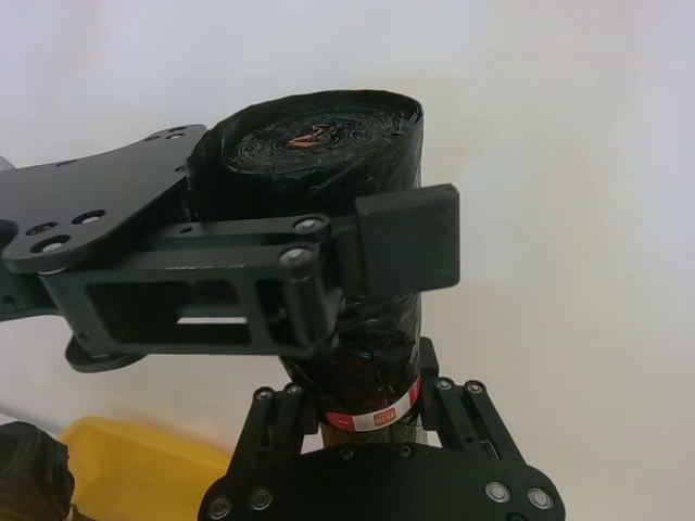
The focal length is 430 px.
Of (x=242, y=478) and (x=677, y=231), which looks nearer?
(x=242, y=478)

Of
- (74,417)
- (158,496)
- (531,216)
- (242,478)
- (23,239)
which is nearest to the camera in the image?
(23,239)

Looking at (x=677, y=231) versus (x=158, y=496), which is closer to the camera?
(x=677, y=231)

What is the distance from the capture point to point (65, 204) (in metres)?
0.088

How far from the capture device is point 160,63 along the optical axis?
0.835 feet

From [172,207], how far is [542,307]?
0.214 m

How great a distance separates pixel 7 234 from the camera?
0.266ft

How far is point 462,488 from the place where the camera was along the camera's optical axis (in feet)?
0.322

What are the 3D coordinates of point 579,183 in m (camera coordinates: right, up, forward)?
(0.117, 0.039, 0.215)

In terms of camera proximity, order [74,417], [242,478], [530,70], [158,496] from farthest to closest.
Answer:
[74,417]
[158,496]
[530,70]
[242,478]

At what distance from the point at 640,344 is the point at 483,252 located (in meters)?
0.099

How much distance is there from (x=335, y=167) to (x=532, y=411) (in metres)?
0.249

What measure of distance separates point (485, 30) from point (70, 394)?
49.4 centimetres

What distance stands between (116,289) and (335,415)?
3.41 inches

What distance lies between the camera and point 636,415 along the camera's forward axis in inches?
9.95

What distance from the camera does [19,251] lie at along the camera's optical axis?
7.2 centimetres

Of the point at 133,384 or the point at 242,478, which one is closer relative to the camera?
the point at 242,478

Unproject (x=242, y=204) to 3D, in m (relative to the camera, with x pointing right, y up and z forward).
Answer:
(-0.026, 0.013, 0.103)

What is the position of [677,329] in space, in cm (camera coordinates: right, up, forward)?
(17.4, -3.7, 22.5)

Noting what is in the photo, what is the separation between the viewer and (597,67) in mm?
194

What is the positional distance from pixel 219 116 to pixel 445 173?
5.47 inches

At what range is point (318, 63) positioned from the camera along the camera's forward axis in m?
0.229

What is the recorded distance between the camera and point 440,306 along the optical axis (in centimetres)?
26.7
